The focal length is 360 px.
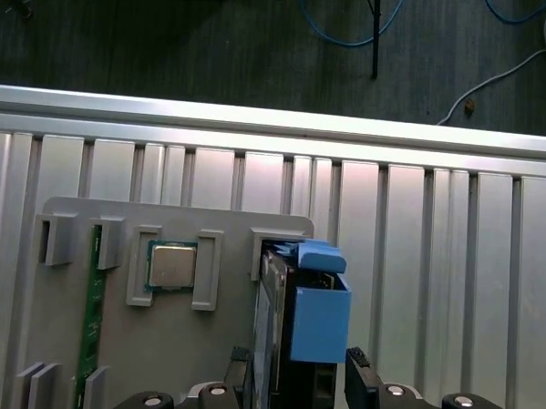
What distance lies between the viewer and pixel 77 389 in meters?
0.238

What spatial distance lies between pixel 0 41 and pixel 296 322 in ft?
4.564

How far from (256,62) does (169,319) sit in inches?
39.93

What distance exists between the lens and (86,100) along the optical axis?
282 mm

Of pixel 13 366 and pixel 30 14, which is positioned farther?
pixel 30 14

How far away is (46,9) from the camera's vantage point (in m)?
1.113

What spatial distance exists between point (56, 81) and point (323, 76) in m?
0.823

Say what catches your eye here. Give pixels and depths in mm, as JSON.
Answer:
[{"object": "holder", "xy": [165, 348], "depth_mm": 267}, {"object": "disk", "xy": [316, 322], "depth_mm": 128}, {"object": "processor chip", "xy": [170, 265], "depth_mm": 262}, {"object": "green memory stick", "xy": [91, 322], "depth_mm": 247}]

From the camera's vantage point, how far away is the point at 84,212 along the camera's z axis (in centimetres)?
26.9

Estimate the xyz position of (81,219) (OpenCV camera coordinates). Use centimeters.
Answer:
(-14.3, 1.2, 26.8)

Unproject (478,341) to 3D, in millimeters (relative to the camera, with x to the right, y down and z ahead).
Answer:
(169, 113, 292)

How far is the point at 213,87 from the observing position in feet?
3.665

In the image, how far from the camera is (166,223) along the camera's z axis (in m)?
0.272

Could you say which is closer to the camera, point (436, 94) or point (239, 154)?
point (239, 154)

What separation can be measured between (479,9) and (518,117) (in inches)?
15.35

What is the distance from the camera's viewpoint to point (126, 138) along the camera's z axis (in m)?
0.282

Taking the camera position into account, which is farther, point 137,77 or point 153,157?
point 137,77

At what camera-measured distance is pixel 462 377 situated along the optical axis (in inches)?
11.41
